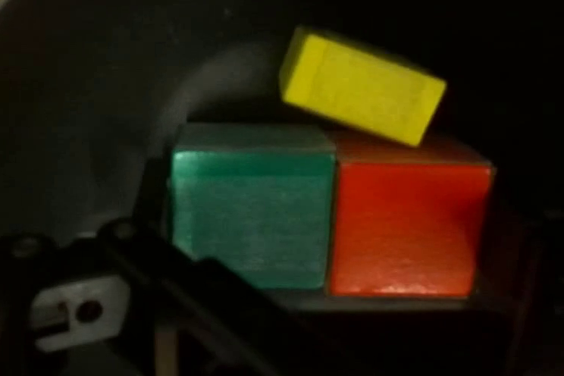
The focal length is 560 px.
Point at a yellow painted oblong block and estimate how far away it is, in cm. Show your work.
Position in the image: (366, 90)
Edge pixels: (347, 125), (372, 52)
Apparent span = sqrt((372 - 347)^2 + (125 - 52)^2) = 77 px
Real span: about 1.9 cm
Depth = focal length * real span / apparent span = 560 * 1.9 / 77 = 13.8 cm
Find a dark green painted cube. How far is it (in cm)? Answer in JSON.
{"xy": [253, 219], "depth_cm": 14.3}
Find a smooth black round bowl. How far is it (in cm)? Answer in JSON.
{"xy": [64, 57], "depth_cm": 13.6}
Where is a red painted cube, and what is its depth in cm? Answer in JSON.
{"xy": [405, 227], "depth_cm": 14.1}
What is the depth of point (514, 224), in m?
0.132
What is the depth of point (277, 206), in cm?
14.2
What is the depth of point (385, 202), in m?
0.139
